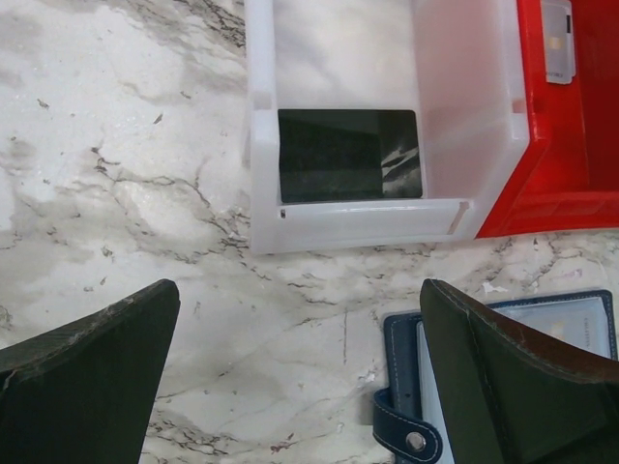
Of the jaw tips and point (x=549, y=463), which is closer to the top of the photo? the jaw tips
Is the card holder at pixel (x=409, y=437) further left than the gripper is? no
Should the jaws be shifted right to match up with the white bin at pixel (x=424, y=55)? yes
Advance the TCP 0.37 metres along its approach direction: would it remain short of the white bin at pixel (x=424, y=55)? no
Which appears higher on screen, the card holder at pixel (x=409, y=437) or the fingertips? the fingertips
